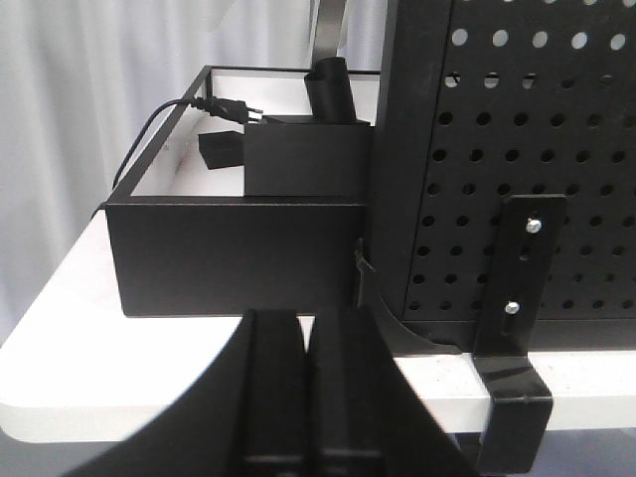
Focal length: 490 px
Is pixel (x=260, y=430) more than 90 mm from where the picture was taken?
no
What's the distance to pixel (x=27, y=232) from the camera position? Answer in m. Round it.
1.02
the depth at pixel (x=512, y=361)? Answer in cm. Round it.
25
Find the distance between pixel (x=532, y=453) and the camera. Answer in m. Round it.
0.25
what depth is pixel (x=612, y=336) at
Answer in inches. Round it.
10
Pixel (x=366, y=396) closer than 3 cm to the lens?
no
